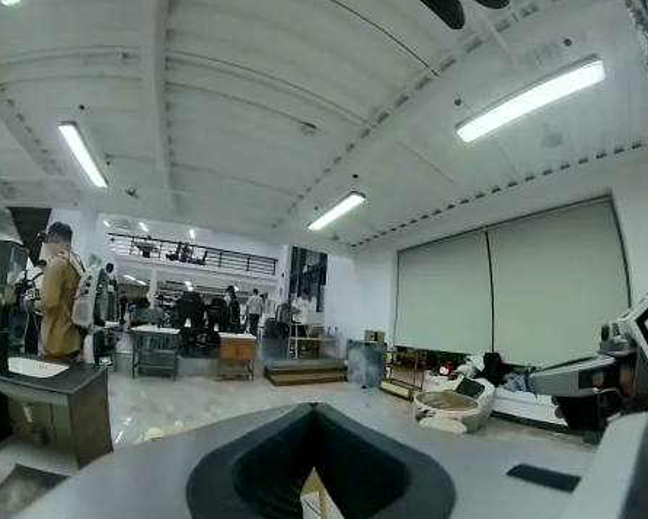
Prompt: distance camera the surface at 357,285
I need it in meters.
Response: 4.9

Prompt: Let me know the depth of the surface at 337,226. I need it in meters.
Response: 4.2

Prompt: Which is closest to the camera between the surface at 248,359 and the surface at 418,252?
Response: surface at 248,359

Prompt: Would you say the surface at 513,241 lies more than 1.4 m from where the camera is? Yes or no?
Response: yes

